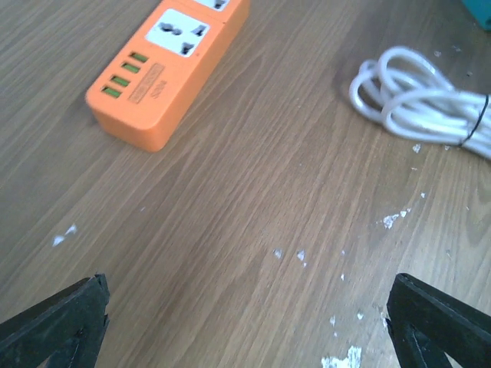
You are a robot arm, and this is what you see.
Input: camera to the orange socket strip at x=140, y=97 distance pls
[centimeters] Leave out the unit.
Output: 18.7
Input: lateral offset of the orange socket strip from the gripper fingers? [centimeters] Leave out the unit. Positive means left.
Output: 6.5
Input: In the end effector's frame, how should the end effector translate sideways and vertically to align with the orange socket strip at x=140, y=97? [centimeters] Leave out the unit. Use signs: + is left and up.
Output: 6.5, 4.2
